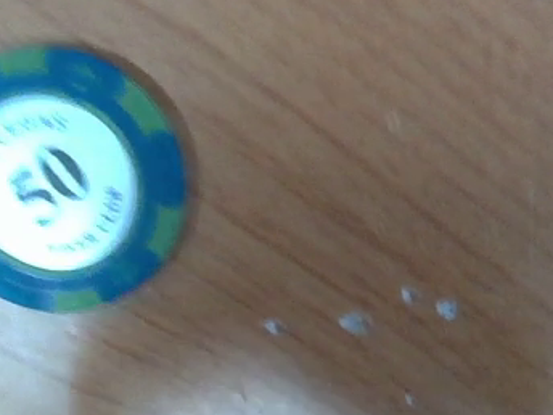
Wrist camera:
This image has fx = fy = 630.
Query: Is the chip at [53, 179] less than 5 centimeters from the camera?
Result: no
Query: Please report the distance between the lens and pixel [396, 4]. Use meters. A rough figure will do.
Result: The camera is 0.09 meters from pixel [396, 4].
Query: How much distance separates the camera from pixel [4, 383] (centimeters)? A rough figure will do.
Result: It's 11 centimeters away.
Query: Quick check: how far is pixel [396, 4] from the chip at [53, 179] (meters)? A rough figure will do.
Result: About 0.06 meters apart.
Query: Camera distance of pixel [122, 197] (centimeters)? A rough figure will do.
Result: 10 centimeters or so.
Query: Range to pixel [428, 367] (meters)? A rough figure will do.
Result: That's 0.10 meters.
